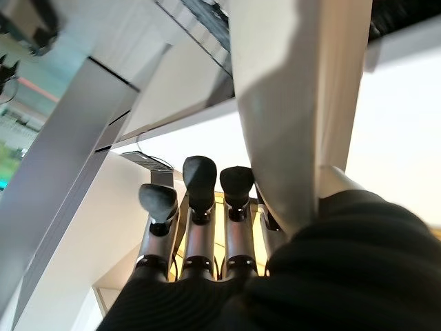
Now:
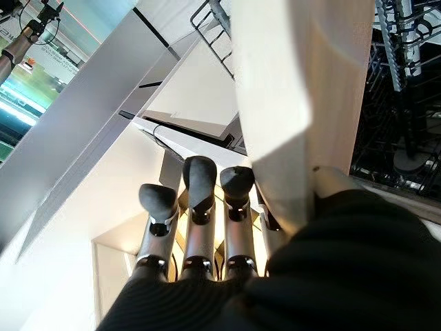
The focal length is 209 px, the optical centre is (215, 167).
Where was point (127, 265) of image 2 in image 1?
hidden
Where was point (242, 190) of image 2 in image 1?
on the gripper
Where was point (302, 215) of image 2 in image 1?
on the gripper
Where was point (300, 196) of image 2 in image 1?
moved
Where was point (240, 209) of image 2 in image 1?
on the gripper
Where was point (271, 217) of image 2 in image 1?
on the gripper
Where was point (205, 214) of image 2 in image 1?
on the gripper
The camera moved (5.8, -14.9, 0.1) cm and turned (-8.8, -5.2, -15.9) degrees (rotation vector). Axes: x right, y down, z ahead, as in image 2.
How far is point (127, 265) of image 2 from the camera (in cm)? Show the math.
Same point in image 1: hidden, so can't triangulate
Depth: about 114.3 cm
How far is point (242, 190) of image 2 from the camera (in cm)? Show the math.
Same point in image 1: it moves with the camera, so can't triangulate
Depth: about 9.8 cm
